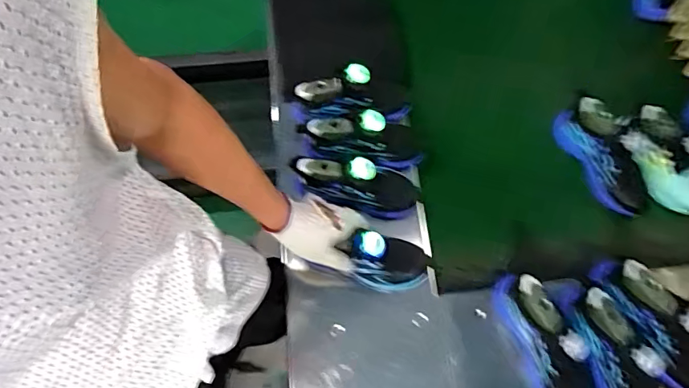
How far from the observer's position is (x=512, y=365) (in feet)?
2.303

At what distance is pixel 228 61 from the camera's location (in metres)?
1.376

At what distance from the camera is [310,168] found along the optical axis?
2.377 ft

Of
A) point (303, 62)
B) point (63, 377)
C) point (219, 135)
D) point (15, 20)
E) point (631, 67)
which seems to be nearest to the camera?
point (15, 20)

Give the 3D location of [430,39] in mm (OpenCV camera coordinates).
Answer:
(185, -333, 1005)

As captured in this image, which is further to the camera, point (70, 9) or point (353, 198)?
point (353, 198)

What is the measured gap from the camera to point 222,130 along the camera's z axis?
0.490 meters

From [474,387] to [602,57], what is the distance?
27.06 inches

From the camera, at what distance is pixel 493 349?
28.00 inches

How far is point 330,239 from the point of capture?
25.55 inches

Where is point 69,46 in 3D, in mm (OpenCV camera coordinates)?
(-125, -67, 219)

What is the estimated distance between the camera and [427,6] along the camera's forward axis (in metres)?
0.998

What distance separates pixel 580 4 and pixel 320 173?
2.178 ft

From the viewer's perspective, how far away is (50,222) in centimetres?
25.0

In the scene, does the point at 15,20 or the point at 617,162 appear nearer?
the point at 15,20

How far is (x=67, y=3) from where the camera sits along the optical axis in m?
0.204

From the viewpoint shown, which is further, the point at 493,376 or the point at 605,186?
the point at 605,186

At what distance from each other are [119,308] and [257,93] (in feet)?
3.509

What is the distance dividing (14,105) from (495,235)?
787 millimetres

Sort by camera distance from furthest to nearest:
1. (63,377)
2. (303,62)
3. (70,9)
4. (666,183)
(303,62) > (666,183) > (63,377) > (70,9)

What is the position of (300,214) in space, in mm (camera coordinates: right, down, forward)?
(-58, 27, 627)

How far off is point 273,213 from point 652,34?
2.684 ft

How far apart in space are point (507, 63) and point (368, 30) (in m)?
0.309
